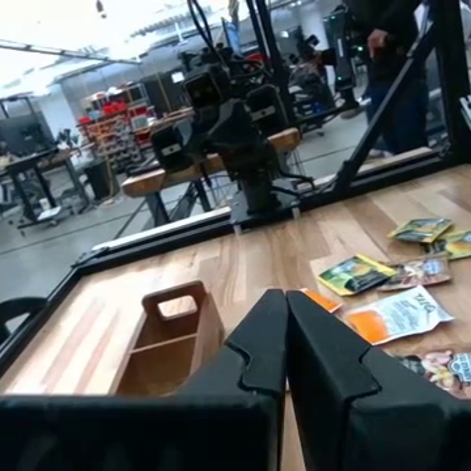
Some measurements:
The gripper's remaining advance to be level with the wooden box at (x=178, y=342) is 227 mm.
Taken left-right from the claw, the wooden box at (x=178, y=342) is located 77 mm to the left.
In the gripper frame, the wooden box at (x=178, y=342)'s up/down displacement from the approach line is 160 mm down.
